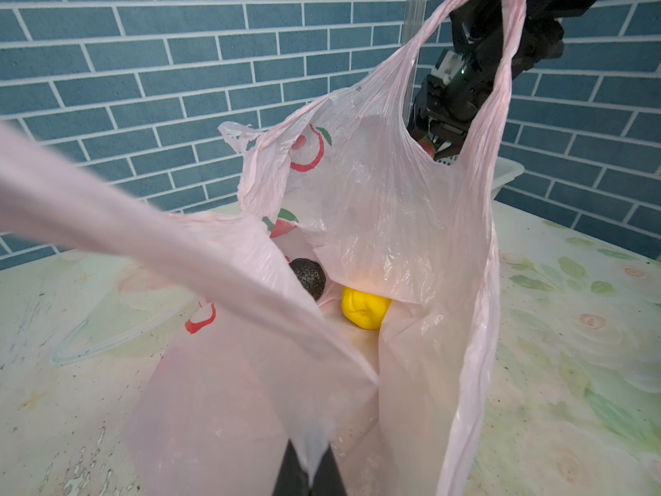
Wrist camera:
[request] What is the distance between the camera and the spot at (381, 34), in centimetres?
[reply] 74.1
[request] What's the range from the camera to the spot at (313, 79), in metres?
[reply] 0.683
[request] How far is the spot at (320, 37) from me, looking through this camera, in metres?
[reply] 0.655
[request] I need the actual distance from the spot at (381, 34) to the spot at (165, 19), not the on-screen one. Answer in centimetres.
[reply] 50.2
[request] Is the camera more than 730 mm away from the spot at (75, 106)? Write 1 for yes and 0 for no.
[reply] 0
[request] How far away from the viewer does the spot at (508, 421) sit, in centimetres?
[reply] 27.1
